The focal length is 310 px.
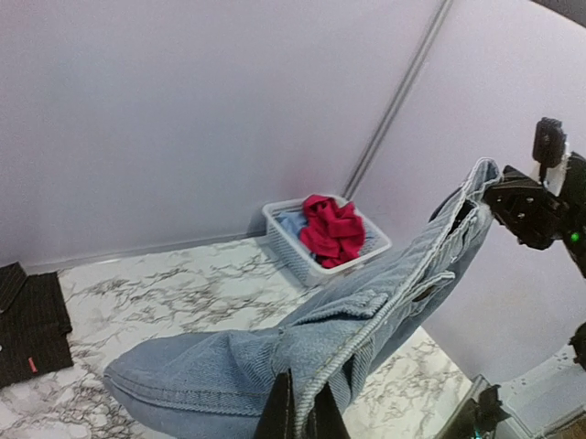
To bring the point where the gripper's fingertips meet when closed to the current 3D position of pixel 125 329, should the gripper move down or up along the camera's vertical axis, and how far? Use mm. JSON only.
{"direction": "down", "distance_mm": 145}

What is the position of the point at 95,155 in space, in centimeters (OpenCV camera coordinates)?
(-37.2, -13.0, 47.3)

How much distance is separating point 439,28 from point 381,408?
100.9 centimetres

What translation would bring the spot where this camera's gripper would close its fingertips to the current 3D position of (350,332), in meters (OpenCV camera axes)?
(0.015, -0.019, 0.001)

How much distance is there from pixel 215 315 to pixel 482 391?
0.639 m

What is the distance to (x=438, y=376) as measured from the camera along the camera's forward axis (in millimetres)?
689

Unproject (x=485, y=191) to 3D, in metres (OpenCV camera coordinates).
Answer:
(0.195, -0.036, 0.281)

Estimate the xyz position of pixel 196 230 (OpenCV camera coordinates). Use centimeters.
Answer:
(-25.9, 1.1, 75.4)

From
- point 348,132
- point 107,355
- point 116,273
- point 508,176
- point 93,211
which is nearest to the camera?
point 508,176

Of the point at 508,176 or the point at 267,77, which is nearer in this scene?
the point at 508,176

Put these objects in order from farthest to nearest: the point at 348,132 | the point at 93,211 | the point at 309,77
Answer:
the point at 348,132 > the point at 309,77 > the point at 93,211

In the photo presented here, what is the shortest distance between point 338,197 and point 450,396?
711 mm

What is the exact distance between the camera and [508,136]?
640 mm

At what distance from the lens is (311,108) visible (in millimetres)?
715

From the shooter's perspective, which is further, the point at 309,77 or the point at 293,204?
the point at 293,204

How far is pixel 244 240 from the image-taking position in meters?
0.842

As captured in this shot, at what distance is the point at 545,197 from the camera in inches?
10.61

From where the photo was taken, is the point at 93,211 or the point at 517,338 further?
the point at 517,338

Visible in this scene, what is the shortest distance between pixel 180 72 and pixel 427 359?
0.874m

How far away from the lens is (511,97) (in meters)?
0.614

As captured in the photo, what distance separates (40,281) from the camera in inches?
18.04

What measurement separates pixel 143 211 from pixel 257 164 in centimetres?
29.3

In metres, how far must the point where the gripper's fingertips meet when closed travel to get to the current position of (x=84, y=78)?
0.533

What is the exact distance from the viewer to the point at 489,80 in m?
0.649

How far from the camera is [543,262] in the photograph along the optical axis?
0.603 meters

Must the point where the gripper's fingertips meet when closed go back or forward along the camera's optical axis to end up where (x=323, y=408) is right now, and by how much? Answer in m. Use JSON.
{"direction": "back", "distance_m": 0.024}

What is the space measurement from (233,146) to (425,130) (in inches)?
21.65
